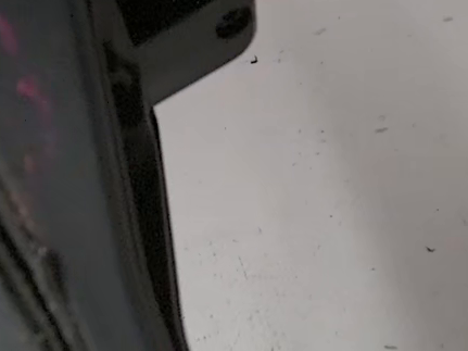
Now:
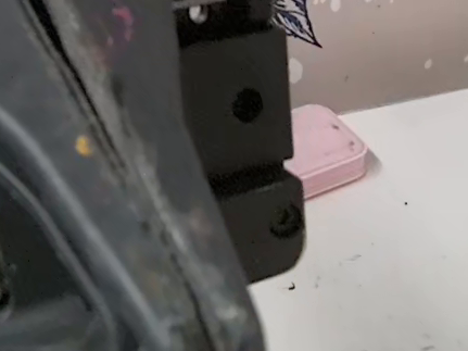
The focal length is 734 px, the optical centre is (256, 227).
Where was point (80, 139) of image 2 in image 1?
moved
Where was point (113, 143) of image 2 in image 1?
moved
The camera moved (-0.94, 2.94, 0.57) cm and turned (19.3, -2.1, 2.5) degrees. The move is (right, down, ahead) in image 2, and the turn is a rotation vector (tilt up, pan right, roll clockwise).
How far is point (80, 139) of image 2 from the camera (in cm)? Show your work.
Same point in image 1: it moved, so can't triangulate
Depth ≈ 8.1 cm
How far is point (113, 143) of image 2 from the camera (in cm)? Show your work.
Same point in image 1: it moved, so can't triangulate
Depth ≈ 8.3 cm
